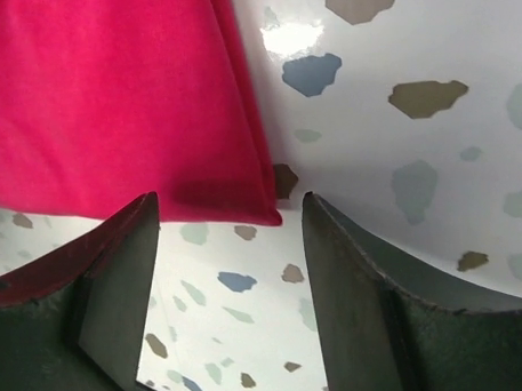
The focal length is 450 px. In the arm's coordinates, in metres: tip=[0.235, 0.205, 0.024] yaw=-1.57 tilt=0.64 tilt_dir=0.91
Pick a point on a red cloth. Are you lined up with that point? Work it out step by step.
Red cloth: pixel (50, 46)
Spot straight below the gripper: (236, 198)
Gap right in the picture ≈ -0.076 m
Gap up in the picture ≈ 0.043 m
Picture right, in the arm's axes = (cos(yaw), sin(yaw)) = (cos(-1.57), sin(-1.57)) = (0.001, -1.000)
Picture up, in the arm's axes = (-sin(yaw), cos(yaw)) = (1.000, 0.001)
Move = gap right * picture right + gap up * picture up = -0.076 * (0.001, -1.000) + 0.043 * (1.000, 0.001) = (0.043, 0.076) m
Target = tip + move = (0.235, 0.205) + (0.043, 0.076) = (0.278, 0.281) m
Length of the move = sqrt(0.043^2 + 0.076^2) = 0.087 m
Lined up (within 0.02 m)? 0.087 >= 0.02, so no
